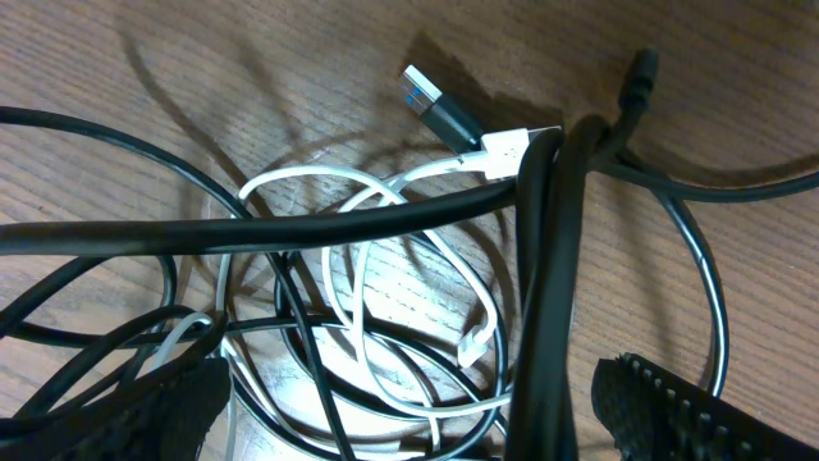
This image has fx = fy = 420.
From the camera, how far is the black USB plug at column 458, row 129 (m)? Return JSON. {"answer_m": 0.126}
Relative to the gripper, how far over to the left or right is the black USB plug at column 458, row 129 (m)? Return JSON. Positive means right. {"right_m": 0.015}
